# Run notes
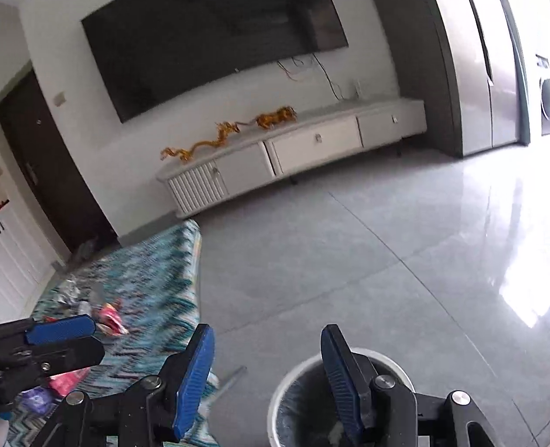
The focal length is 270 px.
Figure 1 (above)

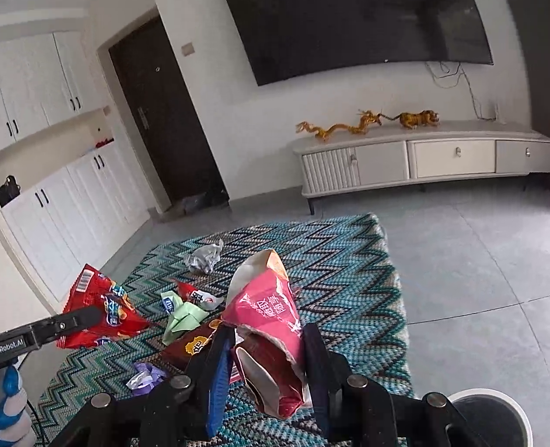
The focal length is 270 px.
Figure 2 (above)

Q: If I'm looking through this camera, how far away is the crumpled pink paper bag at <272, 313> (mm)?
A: 106 millimeters
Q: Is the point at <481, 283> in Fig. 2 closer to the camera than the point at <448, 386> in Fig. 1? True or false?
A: false
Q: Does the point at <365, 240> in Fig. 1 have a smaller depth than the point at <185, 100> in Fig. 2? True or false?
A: true
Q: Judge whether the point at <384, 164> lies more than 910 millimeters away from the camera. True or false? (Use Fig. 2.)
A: true
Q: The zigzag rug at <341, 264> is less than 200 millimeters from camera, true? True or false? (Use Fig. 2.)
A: false
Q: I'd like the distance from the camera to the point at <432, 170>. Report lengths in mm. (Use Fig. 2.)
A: 1341 millimeters
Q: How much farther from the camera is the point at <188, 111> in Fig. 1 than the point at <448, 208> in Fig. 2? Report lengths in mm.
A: 266 millimeters
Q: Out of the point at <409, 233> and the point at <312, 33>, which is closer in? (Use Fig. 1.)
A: the point at <409, 233>
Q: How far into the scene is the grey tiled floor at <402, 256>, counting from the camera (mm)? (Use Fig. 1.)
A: 958 millimeters
